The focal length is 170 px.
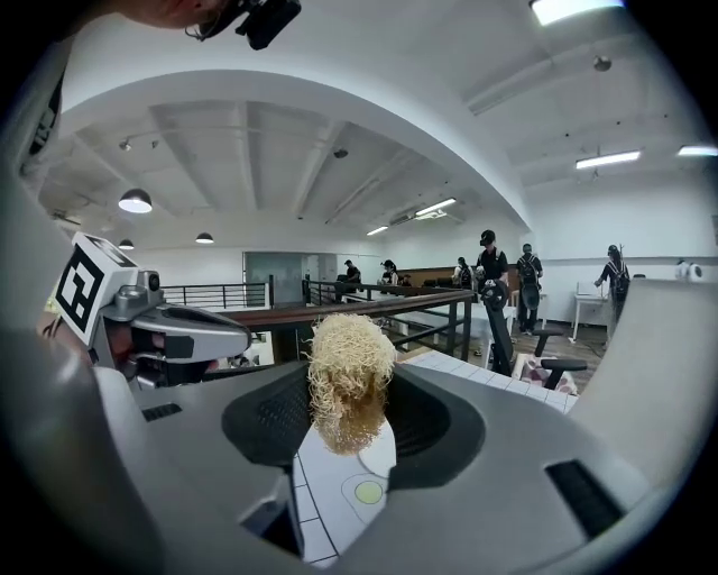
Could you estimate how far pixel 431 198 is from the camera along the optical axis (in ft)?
13.762

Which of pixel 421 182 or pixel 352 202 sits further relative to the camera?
pixel 352 202

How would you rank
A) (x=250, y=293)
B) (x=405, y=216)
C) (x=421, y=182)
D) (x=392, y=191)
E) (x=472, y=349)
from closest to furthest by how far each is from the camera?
(x=472, y=349) → (x=421, y=182) → (x=392, y=191) → (x=405, y=216) → (x=250, y=293)

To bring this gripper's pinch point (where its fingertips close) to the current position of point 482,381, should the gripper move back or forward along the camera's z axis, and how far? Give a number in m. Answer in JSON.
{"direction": "forward", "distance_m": 0.363}

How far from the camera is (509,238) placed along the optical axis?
336.4cm

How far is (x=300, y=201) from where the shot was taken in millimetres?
4670

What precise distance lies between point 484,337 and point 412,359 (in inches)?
42.64

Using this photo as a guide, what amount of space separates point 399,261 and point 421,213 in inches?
110.06

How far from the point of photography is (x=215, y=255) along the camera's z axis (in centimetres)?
494.4

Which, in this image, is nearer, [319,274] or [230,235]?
[230,235]

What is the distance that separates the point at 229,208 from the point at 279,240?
215.7 centimetres

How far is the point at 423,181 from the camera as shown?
3.488 m

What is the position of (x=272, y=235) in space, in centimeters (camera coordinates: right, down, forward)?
(-308.4, -174.5, 567.6)

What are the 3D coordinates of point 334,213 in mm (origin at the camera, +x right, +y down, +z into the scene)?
(-754, -2380, 5555)

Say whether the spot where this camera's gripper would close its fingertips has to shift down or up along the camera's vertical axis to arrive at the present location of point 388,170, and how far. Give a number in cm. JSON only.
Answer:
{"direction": "up", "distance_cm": 242.8}

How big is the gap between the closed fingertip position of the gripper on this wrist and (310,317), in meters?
0.577

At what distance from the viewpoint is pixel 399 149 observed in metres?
2.650

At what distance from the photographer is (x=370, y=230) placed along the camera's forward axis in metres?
6.957

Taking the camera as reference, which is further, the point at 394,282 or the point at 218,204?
the point at 218,204

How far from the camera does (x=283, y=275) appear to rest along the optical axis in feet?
20.325

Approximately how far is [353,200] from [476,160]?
3.707 meters

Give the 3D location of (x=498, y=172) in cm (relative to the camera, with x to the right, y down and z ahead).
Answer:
(194.8, -152.3, 167.0)

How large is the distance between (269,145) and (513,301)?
618.6cm

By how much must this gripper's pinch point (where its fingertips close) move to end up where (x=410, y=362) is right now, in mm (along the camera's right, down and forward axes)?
(236, 287, 567)

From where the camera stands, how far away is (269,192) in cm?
435.9

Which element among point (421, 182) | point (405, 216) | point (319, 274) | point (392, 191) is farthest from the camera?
point (319, 274)

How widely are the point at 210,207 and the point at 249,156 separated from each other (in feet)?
9.913
